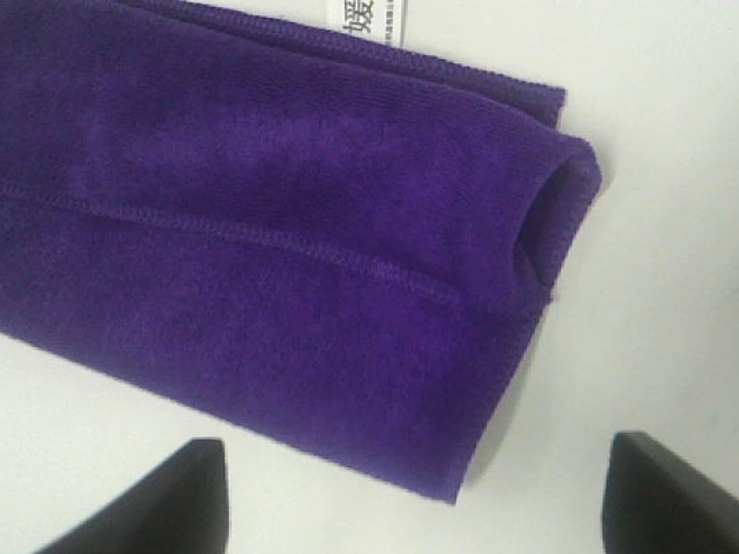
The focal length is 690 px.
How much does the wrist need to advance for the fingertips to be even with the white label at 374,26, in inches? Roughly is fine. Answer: 6 inches.
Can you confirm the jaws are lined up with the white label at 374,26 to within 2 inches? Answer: No.
